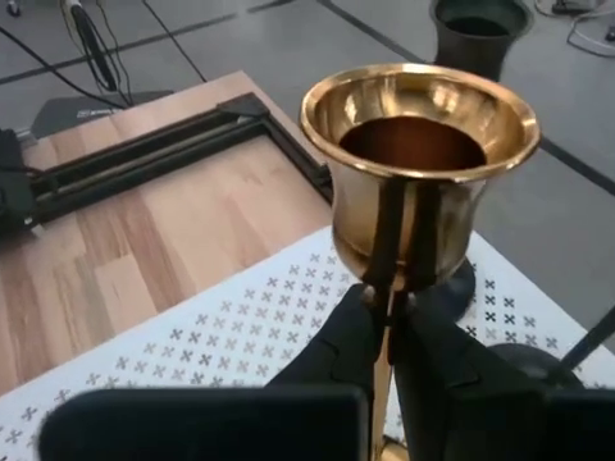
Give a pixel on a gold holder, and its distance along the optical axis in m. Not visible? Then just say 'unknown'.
(419, 154), 0.10 meters
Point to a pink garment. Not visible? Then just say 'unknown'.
unknown
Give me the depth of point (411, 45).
2.39 meters.
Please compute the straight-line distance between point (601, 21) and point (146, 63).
2.75 meters.
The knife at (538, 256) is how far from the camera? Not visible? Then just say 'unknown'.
unknown
